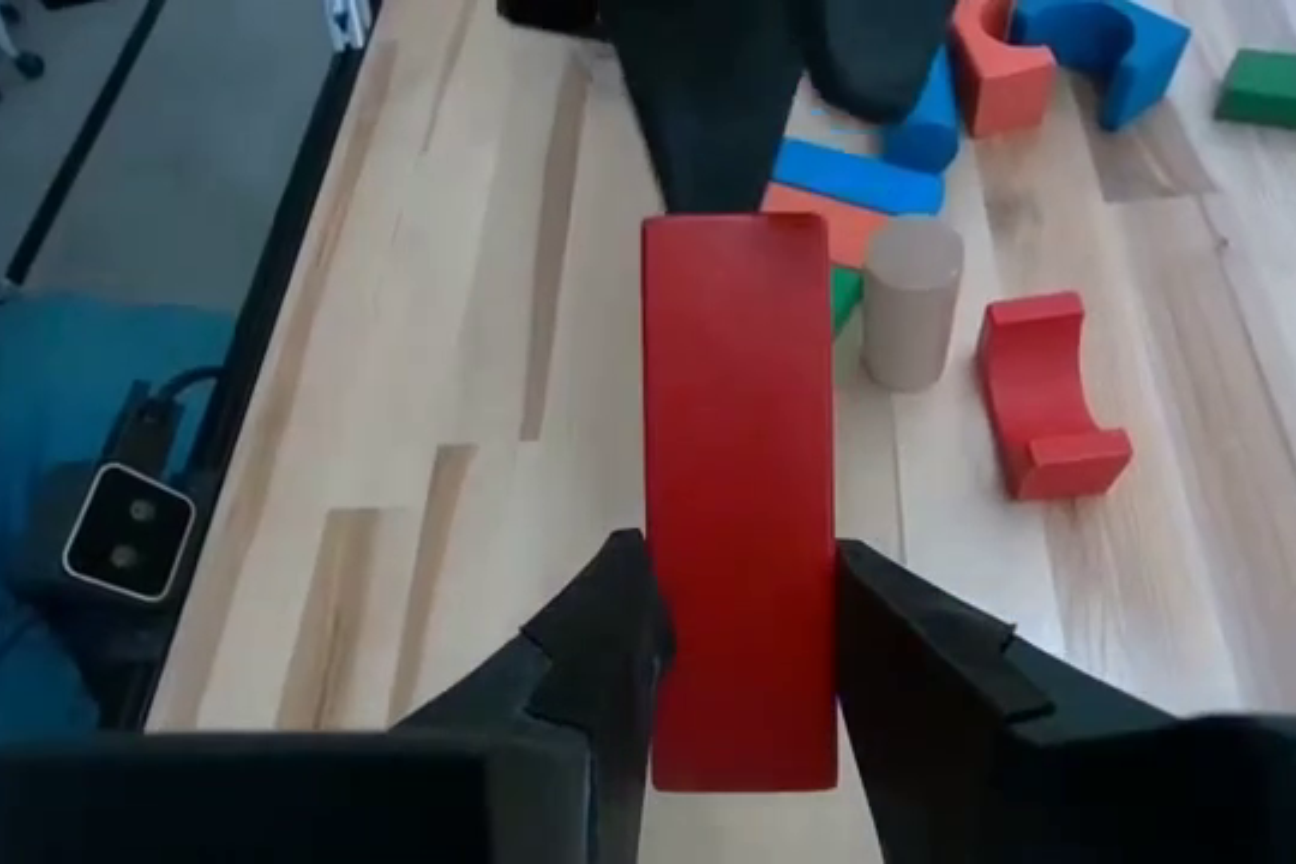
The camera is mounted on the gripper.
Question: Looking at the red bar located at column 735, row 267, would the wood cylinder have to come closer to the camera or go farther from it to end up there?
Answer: Closer

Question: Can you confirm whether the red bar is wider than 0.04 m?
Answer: No

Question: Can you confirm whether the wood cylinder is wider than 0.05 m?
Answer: No

